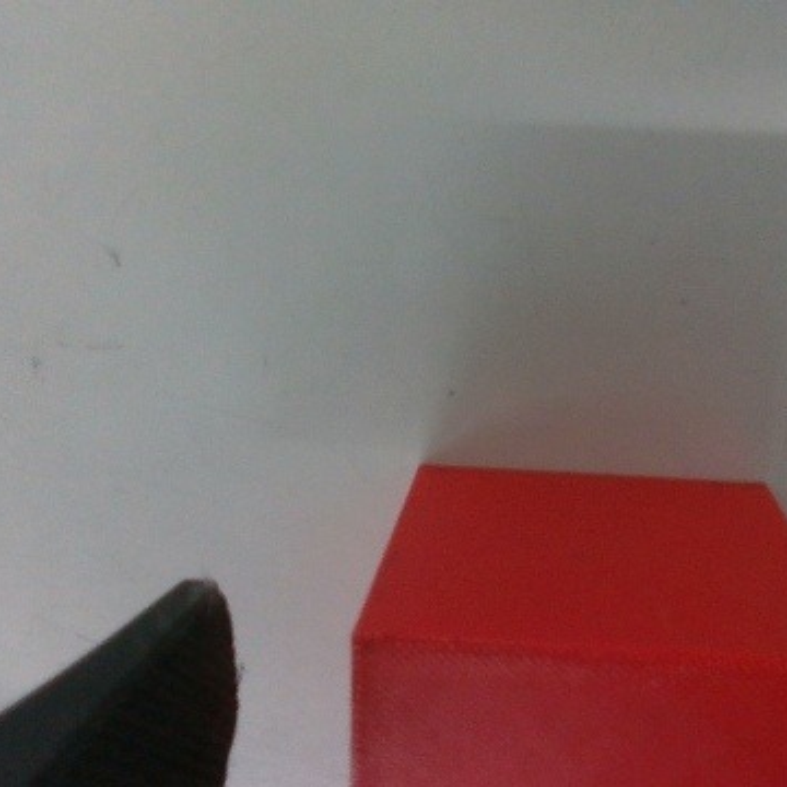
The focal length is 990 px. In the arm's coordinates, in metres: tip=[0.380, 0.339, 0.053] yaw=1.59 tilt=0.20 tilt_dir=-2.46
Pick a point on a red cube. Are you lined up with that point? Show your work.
Red cube: pixel (608, 624)
Going straight down, the gripper lands at: (533, 656)
Gap right in the image ≈ 0.009 m
Gap up in the image ≈ 0.011 m
Image right, in the arm's axes = (cos(yaw), sin(yaw)) = (cos(1.59), sin(1.59)) = (-0.019, 1.000)
Image up, in the arm's axes = (-sin(yaw), cos(yaw)) = (-1.000, -0.019)
Move = gap right × image right + gap up × image up = 0.009 × (-0.019, 1.000) + 0.011 × (-1.000, -0.019) = (-0.011, 0.009) m
Goal = tip + move = (0.380, 0.339) + (-0.011, 0.009) = (0.369, 0.348) m
Distance to move = √((-0.011)² + 0.009²) = 0.014 m
Lined up (within 0.02 m)? 0.014 < 0.02, so yes
